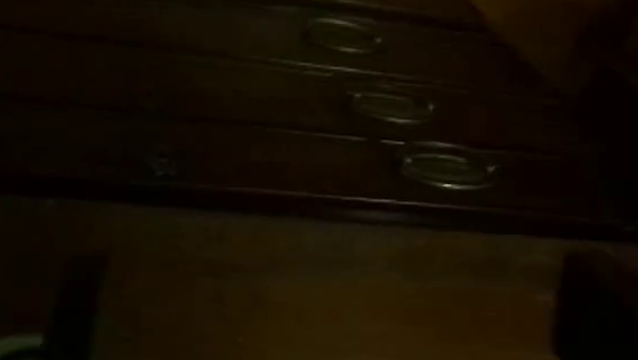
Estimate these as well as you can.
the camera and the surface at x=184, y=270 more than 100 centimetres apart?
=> No.
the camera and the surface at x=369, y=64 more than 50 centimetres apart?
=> Yes.
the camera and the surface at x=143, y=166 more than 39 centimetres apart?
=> Yes.
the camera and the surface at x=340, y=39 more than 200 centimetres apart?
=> No.
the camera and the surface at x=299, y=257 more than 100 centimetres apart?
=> No.
